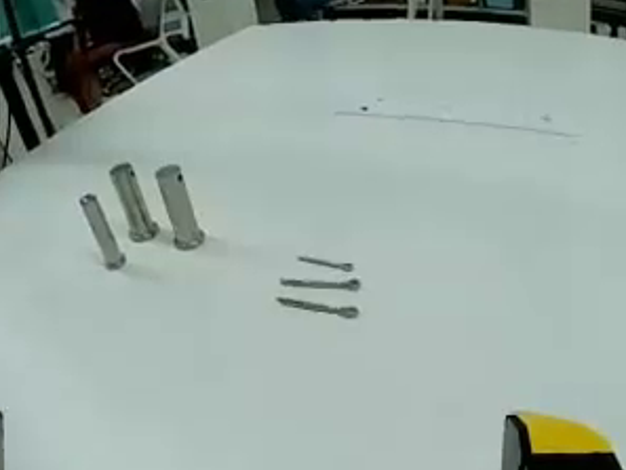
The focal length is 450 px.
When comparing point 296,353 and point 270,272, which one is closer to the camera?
point 296,353

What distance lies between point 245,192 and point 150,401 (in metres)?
0.22

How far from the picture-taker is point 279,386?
0.23 meters

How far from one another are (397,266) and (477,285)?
2.21 inches

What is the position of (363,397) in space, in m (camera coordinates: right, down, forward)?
(0.028, 0.083, 0.220)

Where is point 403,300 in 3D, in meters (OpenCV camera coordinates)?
(0.057, 0.040, 0.272)

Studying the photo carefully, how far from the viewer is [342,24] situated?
0.99m

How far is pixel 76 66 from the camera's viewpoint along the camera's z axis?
2.04m

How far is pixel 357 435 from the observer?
203 mm

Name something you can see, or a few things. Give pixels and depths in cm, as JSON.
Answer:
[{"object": "white tabletop", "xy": [477, 403], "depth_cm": 20.8}]

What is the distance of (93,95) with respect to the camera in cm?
212.8

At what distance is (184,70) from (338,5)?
361.6 centimetres

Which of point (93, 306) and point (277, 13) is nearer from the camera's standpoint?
point (93, 306)

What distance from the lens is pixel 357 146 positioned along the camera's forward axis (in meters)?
0.45

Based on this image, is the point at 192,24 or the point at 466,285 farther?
the point at 192,24

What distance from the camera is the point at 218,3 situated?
9.988 ft

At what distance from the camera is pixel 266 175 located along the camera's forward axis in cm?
41.8

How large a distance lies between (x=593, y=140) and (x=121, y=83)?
236.6 centimetres
